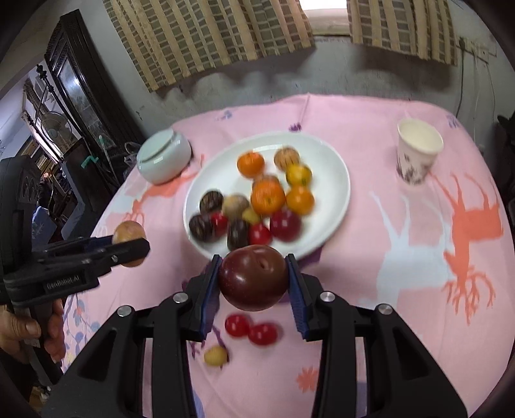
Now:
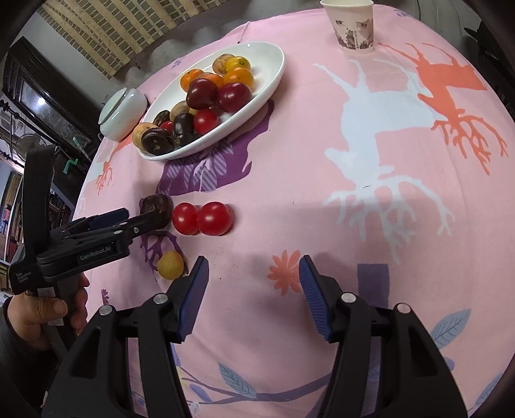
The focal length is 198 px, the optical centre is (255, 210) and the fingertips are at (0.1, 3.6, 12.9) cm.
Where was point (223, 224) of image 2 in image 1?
[268, 340]
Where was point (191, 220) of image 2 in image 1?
[241, 329]
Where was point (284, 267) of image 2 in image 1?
[308, 376]
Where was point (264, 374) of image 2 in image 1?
out of view
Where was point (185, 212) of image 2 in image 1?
[238, 322]
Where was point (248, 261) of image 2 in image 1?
[282, 368]
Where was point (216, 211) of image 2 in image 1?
[266, 332]
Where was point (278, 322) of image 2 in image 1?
[295, 407]
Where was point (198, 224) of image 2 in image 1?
[248, 334]
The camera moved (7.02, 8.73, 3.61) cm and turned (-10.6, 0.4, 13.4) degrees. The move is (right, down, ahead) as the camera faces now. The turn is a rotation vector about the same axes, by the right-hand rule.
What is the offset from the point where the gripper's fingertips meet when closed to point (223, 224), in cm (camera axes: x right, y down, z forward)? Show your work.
In image 1: (268, 340)
Lens distortion: too large to triangulate
Depth by eye ≈ 16.4 cm
Right of the camera = (x − centre x) × depth / focal length = (223 − 255) × 16.4 / 198 = -2.7 cm
Down from the camera = (y − centre y) × depth / focal length = (224 − 210) × 16.4 / 198 = 1.2 cm
Offset = (right, down, depth) − fingertips = (-2.7, 1.2, 16.4) − (0.1, 3.6, 12.9) = (-2.8, -2.4, 3.5) cm
Between the fingers? no
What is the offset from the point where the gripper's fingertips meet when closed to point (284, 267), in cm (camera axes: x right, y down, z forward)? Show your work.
In image 1: (308, 376)
Lens distortion: too large to triangulate
Depth by eye ≈ 14.4 cm
Right of the camera ≈ 2.2 cm
Down from the camera ≈ 4.3 cm
Offset = (right, down, depth) − fingertips = (2.2, 4.3, 14.4) − (0.1, 3.6, 12.9) = (2.1, 0.7, 1.5) cm
Between the fingers? maybe
